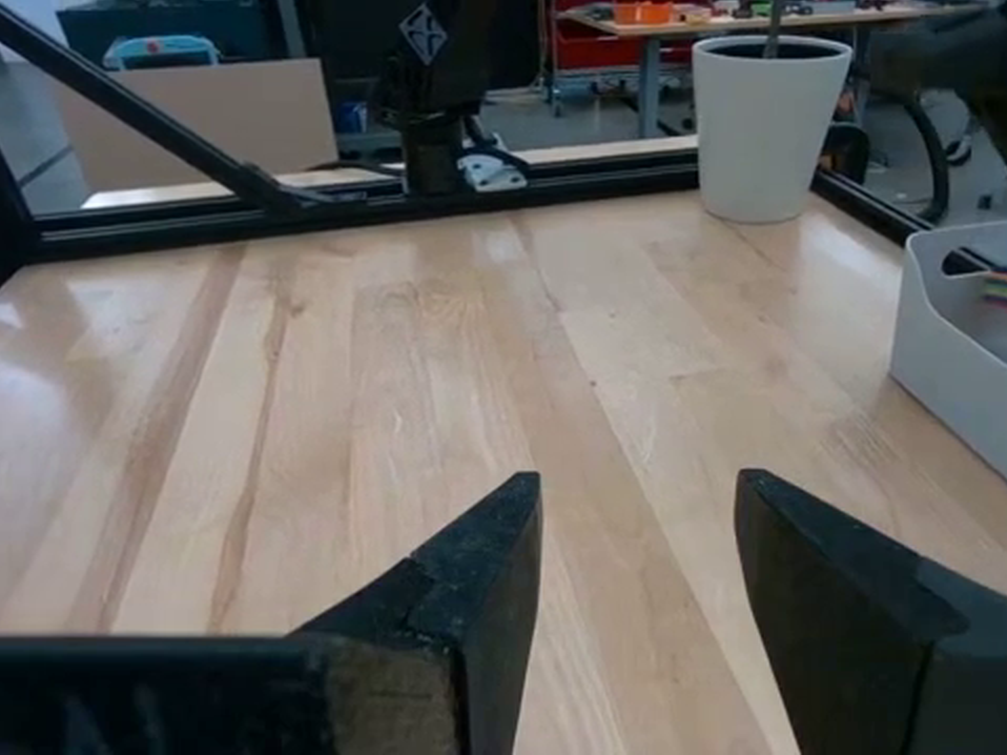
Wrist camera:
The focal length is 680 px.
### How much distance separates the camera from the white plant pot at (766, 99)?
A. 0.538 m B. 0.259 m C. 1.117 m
A. 0.538 m

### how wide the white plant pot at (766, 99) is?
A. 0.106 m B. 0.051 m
A. 0.106 m

